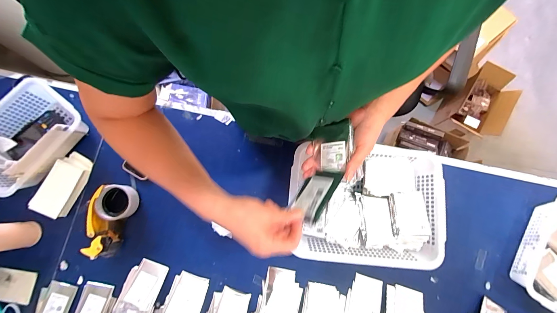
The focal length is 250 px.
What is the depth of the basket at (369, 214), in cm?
62.5
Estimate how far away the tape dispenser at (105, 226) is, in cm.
62.3
